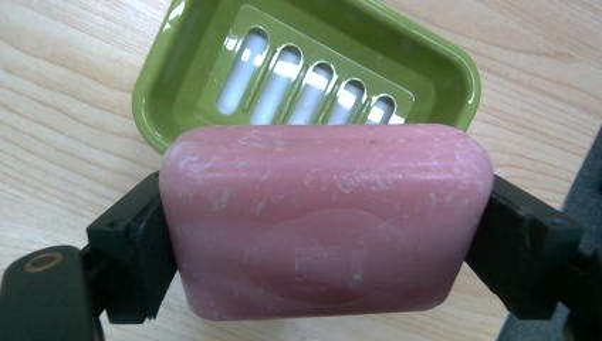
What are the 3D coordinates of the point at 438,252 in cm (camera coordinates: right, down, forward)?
(3.2, 1.9, 7.2)

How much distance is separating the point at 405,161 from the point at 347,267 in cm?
2.8

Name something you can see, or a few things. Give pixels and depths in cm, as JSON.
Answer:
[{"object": "green soap dish", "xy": [313, 64], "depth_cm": 14.8}, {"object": "pink soap bar", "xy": [327, 219], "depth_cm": 6.5}]

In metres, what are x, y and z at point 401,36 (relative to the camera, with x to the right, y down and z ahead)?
(0.042, -0.055, 0.127)

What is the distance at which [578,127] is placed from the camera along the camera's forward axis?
17.5 cm

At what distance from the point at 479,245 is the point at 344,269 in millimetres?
36

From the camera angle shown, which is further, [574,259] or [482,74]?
[482,74]

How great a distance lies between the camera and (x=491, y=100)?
169 mm

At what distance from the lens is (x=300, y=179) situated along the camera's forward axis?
61 millimetres

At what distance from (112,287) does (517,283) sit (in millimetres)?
85

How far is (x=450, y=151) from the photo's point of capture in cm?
6.6

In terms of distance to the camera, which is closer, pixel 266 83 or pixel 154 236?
pixel 154 236

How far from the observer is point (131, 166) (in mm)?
154

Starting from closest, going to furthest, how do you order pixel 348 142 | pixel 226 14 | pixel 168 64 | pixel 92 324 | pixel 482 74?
pixel 92 324, pixel 348 142, pixel 168 64, pixel 226 14, pixel 482 74

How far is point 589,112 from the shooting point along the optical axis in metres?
0.175

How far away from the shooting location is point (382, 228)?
6.7 centimetres

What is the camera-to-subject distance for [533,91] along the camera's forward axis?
171mm
